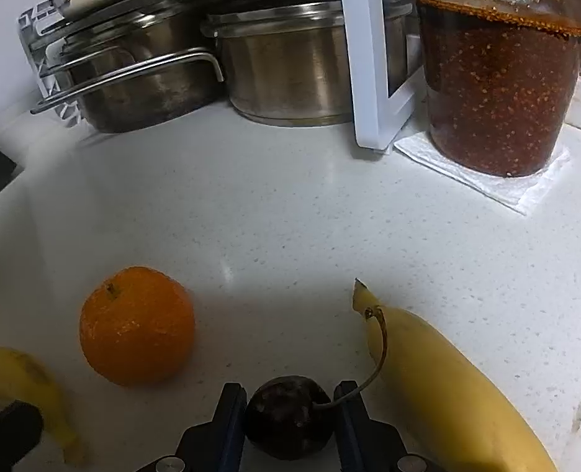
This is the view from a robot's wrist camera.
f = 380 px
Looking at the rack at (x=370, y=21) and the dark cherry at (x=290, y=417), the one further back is the rack.
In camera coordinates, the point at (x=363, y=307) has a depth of 13.5 centimeters.
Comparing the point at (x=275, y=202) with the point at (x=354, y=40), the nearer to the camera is the point at (x=354, y=40).
